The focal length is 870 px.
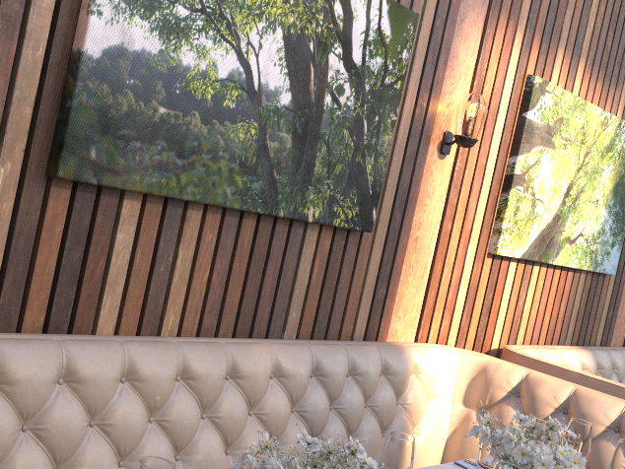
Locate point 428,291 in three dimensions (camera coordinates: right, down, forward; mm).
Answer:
(585, 286, 4457)

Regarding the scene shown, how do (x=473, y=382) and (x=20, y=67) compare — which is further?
(x=473, y=382)

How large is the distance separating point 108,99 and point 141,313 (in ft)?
2.66

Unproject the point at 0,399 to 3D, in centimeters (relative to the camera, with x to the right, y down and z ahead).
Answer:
(-90, 47, 248)

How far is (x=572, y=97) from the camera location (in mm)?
5080

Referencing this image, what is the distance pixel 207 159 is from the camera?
3103 millimetres

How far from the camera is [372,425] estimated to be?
3793mm

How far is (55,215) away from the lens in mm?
2755

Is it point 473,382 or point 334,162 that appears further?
point 473,382

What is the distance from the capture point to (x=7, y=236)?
2.68 metres

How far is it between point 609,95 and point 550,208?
98 cm

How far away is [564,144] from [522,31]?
0.81m

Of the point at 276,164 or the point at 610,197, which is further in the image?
the point at 610,197

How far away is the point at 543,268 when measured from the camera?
5.35m

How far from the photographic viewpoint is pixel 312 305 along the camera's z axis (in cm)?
380

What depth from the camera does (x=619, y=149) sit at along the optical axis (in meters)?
5.70

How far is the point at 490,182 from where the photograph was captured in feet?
15.4

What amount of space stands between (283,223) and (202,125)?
0.66 metres

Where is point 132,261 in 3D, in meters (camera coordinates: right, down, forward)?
(-0.63, 0.09, 3.03)

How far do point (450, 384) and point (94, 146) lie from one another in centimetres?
231

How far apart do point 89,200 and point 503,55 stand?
256cm

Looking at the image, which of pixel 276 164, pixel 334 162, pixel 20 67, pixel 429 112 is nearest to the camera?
pixel 20 67

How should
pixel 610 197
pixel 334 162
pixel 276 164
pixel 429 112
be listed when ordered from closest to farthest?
pixel 276 164 → pixel 334 162 → pixel 429 112 → pixel 610 197
